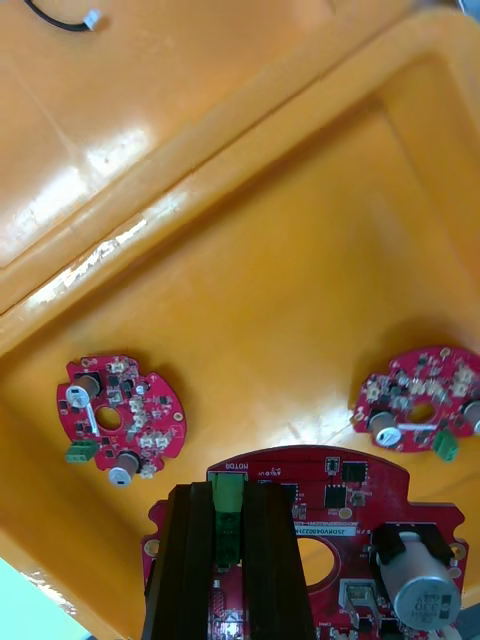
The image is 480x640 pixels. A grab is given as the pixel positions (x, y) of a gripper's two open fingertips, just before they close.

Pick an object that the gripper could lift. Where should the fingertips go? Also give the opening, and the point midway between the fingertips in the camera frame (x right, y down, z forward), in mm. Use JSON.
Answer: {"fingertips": [[63, 391], [196, 417]], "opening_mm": 90, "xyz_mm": [-67, 63, 263]}

